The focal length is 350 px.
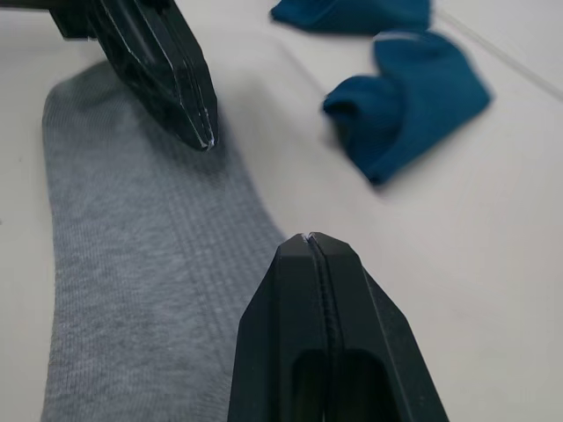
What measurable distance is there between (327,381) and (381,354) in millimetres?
10

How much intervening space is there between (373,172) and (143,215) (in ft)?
0.388

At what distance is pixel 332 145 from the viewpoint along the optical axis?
0.690 feet

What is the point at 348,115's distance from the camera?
7.40 inches

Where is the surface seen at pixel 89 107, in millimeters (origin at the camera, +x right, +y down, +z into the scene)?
(-92, -48, 163)

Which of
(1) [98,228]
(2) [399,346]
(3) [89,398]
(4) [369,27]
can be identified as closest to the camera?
(2) [399,346]

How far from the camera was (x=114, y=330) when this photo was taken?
0.098m

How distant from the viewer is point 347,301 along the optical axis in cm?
6.4

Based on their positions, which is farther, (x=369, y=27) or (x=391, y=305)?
(x=369, y=27)

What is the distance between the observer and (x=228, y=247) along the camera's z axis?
0.396ft

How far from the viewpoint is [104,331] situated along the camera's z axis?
0.324 feet

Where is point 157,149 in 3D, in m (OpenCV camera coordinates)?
(-0.054, -0.026, 0.151)

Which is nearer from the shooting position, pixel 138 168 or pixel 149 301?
pixel 149 301

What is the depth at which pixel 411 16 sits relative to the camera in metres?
0.310

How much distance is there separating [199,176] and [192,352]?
7.4 cm

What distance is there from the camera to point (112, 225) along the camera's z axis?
12.4 centimetres

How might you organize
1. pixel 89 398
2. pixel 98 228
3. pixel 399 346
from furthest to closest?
1. pixel 98 228
2. pixel 89 398
3. pixel 399 346

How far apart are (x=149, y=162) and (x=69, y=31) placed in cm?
6.8

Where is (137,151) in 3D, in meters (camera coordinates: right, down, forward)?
(-0.063, -0.025, 0.150)

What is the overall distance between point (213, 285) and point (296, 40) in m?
0.249

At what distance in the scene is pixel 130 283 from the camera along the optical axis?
0.351 ft

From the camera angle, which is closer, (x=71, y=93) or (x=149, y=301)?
(x=149, y=301)

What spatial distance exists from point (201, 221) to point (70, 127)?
8.3cm
